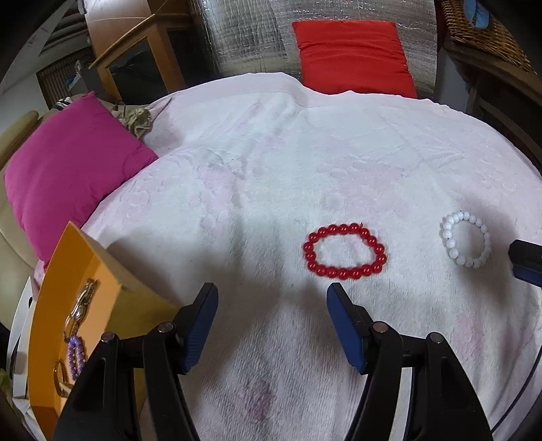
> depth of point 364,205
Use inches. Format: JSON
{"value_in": 7.1}
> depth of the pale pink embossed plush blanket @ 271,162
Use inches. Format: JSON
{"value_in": 10.0}
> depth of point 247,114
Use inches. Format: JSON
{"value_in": 15.2}
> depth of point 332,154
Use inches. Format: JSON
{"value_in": 9.5}
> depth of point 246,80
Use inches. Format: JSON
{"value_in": 17.5}
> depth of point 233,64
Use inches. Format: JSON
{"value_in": 27.1}
